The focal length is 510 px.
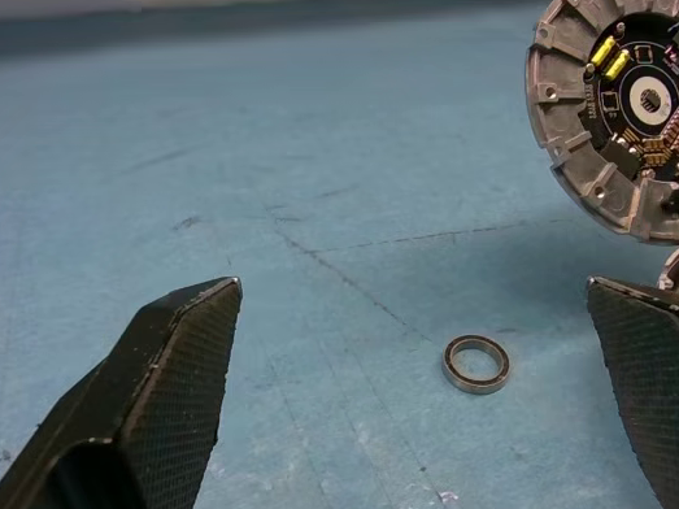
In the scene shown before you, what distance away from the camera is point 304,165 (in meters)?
0.264

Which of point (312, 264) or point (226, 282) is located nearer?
point (226, 282)

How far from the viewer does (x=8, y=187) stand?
255mm

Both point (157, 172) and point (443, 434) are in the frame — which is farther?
point (157, 172)

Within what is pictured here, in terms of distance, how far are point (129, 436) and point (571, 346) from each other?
143 millimetres

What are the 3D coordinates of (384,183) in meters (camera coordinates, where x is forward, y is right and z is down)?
(0.248, 0.022, -0.034)

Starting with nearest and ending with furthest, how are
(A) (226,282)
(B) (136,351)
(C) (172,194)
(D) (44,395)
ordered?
(B) (136,351)
(A) (226,282)
(D) (44,395)
(C) (172,194)

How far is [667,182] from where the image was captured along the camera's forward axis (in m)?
0.155

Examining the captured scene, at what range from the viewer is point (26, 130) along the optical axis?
0.307 metres

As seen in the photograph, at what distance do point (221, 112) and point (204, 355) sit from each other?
262 millimetres

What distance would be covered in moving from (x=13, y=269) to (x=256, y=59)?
26.0cm

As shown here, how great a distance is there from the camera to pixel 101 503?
0.063 m

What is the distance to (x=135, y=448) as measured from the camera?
0.208 ft

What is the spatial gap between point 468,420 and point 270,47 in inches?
14.53

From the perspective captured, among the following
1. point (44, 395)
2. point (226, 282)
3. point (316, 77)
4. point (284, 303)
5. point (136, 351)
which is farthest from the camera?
point (316, 77)

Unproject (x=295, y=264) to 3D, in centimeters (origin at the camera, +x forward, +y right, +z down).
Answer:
(20.1, -1.7, 0.4)

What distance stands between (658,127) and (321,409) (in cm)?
14.0

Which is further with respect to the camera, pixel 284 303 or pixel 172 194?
pixel 172 194

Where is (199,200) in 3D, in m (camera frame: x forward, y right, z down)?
(0.240, -0.064, -0.025)

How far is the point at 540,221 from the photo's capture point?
21.9 centimetres

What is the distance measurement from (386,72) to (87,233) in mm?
243

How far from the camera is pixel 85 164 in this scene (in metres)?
0.273

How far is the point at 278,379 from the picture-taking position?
15.7cm
